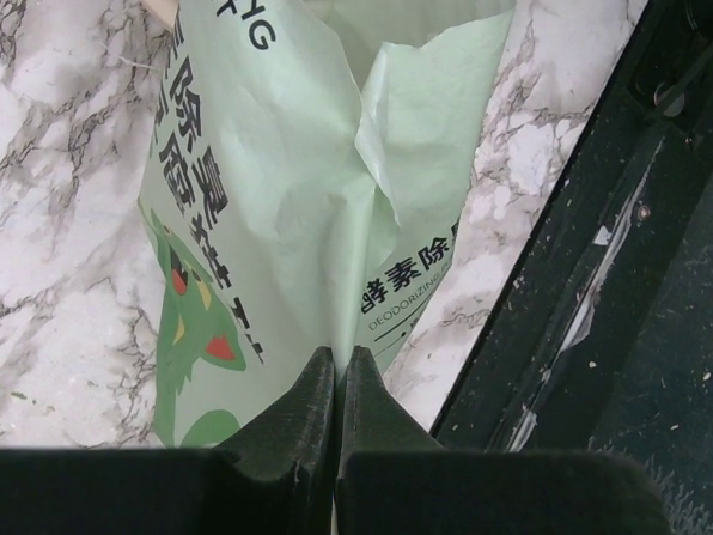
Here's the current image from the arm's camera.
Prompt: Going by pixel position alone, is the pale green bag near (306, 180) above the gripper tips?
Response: yes

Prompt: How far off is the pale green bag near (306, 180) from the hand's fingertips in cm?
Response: 5.2 cm

